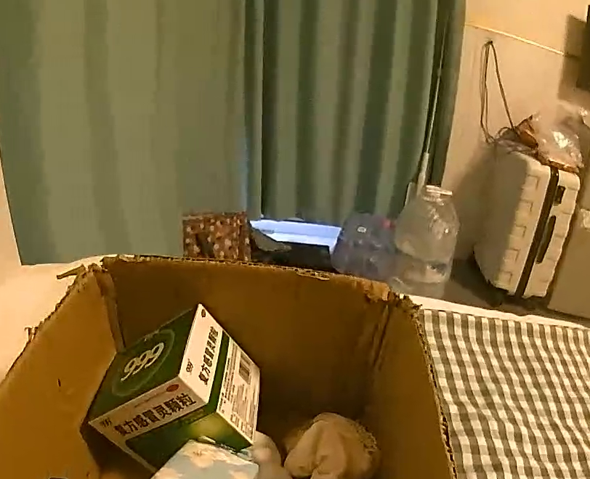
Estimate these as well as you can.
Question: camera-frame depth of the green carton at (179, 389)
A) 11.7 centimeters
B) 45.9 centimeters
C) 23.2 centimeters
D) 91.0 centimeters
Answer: C) 23.2 centimeters

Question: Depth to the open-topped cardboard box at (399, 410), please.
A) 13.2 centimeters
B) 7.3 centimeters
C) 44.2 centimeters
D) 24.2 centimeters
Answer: D) 24.2 centimeters

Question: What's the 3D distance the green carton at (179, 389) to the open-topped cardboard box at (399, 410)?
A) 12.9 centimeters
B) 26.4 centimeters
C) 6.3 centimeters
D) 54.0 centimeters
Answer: A) 12.9 centimeters

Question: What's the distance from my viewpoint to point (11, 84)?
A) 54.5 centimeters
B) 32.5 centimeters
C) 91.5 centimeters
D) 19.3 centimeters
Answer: A) 54.5 centimeters

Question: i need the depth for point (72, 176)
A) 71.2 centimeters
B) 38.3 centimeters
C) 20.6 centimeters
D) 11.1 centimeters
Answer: A) 71.2 centimeters

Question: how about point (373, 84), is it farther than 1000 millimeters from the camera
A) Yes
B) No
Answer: A) Yes

